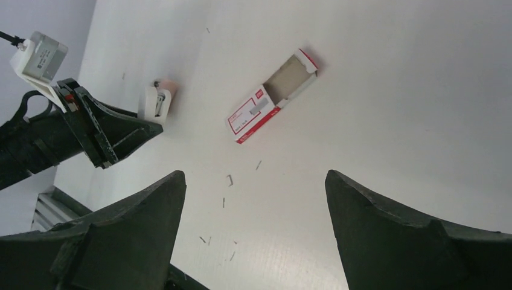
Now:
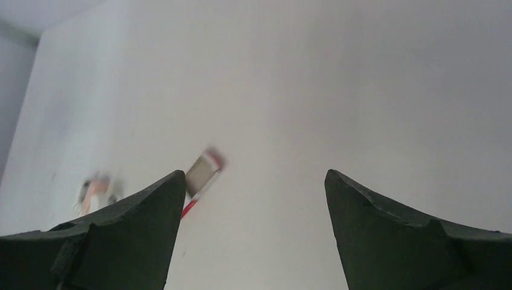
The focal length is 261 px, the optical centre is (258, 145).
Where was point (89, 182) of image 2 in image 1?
[157, 82]
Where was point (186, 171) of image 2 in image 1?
[270, 75]
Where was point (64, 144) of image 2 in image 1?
[134, 43]
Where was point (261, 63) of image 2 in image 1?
out of view
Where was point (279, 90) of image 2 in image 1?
out of view
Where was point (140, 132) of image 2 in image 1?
[217, 29]
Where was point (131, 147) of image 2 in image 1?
[206, 46]
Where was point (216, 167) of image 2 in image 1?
[313, 69]
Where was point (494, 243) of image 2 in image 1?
on the gripper
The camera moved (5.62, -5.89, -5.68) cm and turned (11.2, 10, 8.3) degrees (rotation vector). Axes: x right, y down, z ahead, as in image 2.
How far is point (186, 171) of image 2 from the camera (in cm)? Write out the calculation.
Same point in image 1: (270, 75)
Lens distortion: small
Corrected for the turn = (270, 75) rotated by (-11.2, -10, -8.3) degrees = (218, 129)
Parallax in y = 129 - 171 = -42 px
Pixels from centre = 129 - 145 = -16 px
Depth = (focal length · move down - pixels from centre · move ahead) / parallax = (261 · (-5.89) - (-16) · (-5.68)) / (-42) = (-1537.29 - 90.88) / (-42) = -1628.17 / (-42) = 38.8 cm
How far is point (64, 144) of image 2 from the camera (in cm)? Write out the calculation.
Same point in image 1: (134, 43)
Lens distortion: small
Corrected for the turn = (134, 43) rotated by (-11.2, -10, -8.3) degrees = (70, 113)
Parallax in y = 113 - 144 = -31 px
Pixels from centre = 113 - 145 = -32 px
Depth = (focal length · move down - pixels from centre · move ahead) / parallax = (261 · (-5.89) - (-32) · (-5.68)) / (-31) = (-1537.29 - 181.76) / (-31) = -1719.05 / (-31) = 55.5 cm
